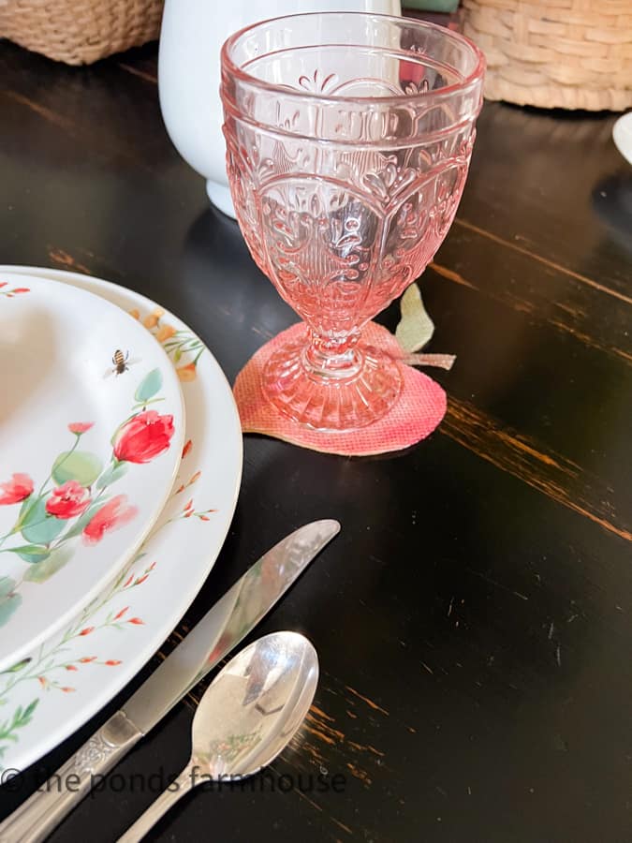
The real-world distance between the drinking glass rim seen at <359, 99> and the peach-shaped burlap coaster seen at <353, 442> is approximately 13 centimeters.
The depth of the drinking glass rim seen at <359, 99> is 38 centimeters.
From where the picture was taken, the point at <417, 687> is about 38 centimeters away.
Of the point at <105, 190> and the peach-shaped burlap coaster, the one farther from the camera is the point at <105, 190>.
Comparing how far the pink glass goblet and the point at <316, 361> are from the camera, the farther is the point at <316, 361>.
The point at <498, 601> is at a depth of 40 centimeters.
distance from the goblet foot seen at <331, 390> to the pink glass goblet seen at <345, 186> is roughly 9 centimeters
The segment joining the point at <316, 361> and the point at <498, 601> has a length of 13 centimeters.
